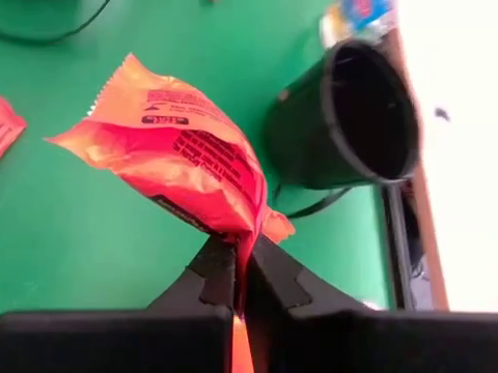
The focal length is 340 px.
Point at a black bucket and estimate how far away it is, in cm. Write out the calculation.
Location: (358, 99)
Edges: (267, 121), (413, 107)
Size in pixels = √((413 − 267)² + (121 − 107)²) = 147 px
True size ≈ 19.0 cm
Depth = focal length × true size / size in pixels = 340 × 19.0 / 147 = 43.9 cm
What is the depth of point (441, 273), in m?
0.574
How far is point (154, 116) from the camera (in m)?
0.092
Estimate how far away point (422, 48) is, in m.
0.699
